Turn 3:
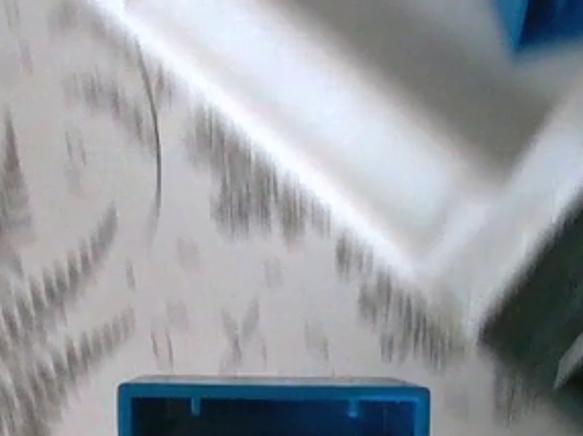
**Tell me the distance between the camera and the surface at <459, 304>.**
0.145 m

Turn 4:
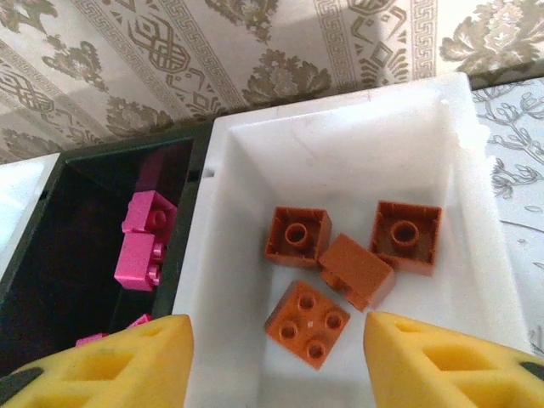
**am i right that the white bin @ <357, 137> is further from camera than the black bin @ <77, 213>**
no

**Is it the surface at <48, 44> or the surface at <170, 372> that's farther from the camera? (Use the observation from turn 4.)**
the surface at <48, 44>

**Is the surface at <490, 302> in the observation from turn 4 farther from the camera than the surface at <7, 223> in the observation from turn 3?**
no

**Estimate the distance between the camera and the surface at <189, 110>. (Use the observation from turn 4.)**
0.280 m

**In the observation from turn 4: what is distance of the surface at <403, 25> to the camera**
0.201 m

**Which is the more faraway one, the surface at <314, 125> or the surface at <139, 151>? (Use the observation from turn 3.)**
the surface at <139, 151>

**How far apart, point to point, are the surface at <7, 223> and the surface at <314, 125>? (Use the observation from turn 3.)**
0.091 m

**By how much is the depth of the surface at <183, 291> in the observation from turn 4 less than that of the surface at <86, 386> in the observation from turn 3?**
0.045 m

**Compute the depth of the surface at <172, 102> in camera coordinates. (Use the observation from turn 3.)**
0.209 m

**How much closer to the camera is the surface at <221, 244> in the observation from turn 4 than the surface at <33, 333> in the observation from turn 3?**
0.034 m

